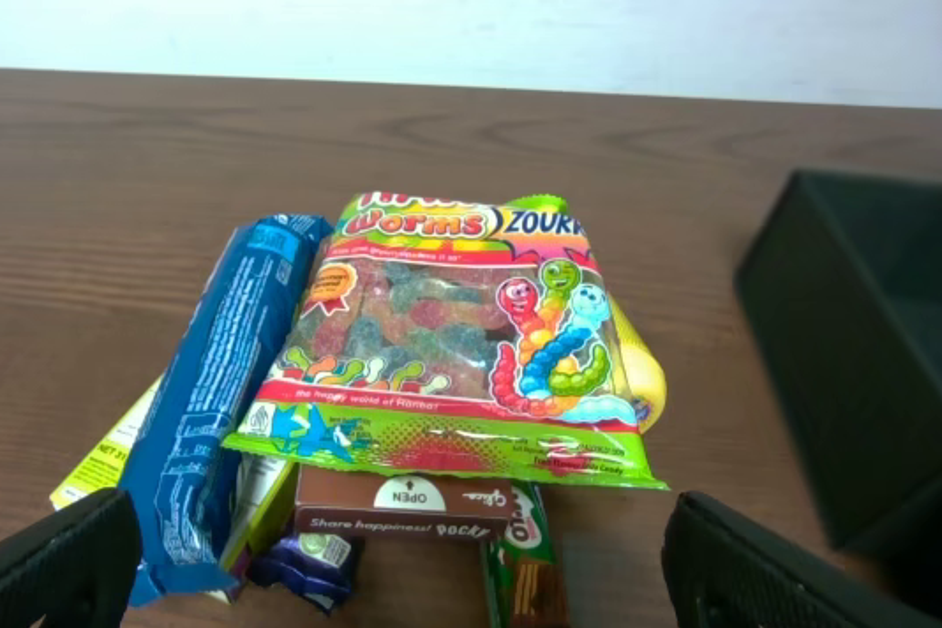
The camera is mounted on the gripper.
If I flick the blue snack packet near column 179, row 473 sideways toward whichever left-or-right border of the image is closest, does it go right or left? Left.
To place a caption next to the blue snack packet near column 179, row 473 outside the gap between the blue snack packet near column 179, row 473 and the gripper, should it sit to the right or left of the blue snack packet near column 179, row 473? Left.
